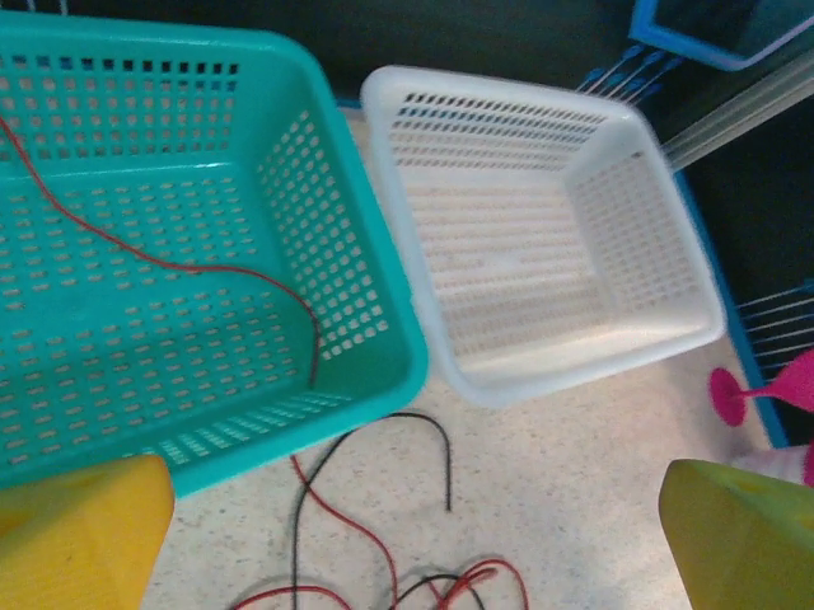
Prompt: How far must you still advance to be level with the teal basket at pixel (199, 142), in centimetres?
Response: Roughly 31.3 centimetres ahead of the tips.

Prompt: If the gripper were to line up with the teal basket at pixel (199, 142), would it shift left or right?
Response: left

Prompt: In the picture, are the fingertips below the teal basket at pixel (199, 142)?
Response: Yes.

